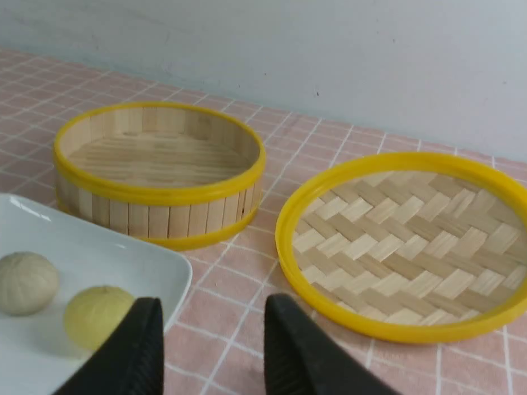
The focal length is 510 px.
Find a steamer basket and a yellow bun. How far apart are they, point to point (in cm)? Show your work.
Steamer basket: at (160, 160), depth ≈ 58.9 cm
Yellow bun: at (98, 308), depth ≈ 35.3 cm
Gap in the image plane ≈ 12.5 cm
Depth gap = 58.9 - 35.3 = 23.6 cm
Straight-line distance = √(gap in the image plane² + depth gap²) = √(12.5² + 23.6²) = 26.7 cm
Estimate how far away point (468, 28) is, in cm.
66.5
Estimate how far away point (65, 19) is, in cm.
95.6
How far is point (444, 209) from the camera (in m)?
0.489
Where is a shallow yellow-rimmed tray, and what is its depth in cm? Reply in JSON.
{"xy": [410, 227], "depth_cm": 48.9}
